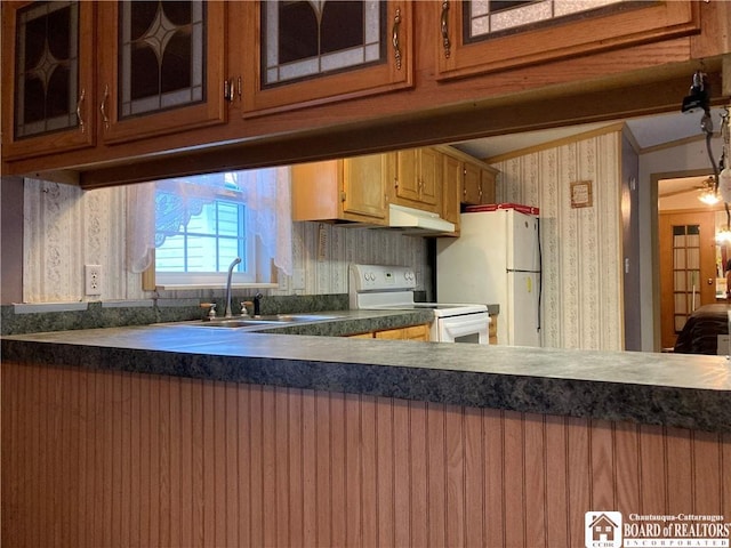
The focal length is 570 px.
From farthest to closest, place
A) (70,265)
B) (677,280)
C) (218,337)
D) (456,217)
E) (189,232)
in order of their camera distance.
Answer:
(677,280) → (456,217) → (189,232) → (70,265) → (218,337)

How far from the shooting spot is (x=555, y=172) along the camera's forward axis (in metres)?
4.81

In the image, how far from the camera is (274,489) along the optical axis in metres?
1.20

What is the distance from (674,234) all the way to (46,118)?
30.2 feet

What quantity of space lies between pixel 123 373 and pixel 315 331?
2.82ft

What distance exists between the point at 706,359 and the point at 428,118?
2.61 ft

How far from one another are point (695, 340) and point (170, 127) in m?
4.10

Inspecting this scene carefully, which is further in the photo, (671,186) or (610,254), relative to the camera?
(671,186)

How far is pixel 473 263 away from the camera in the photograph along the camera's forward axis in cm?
429

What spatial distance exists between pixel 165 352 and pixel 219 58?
756mm

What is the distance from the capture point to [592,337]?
4.61 metres

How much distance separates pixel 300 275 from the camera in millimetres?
3111

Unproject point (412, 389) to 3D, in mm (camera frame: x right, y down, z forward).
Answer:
(84, 206, 1003)

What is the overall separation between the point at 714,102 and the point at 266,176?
2.06m

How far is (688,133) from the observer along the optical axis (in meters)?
5.21

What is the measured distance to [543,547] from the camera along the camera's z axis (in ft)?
3.00

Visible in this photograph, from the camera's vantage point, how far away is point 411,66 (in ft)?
3.84

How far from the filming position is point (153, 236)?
7.14 feet

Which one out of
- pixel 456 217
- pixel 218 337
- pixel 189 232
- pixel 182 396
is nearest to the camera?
pixel 182 396

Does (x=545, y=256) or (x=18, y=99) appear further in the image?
(x=545, y=256)

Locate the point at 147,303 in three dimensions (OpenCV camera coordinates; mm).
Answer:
(-860, 115, 2236)

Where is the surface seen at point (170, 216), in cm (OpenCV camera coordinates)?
(-78, -23, 226)

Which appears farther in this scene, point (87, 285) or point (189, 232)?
point (189, 232)
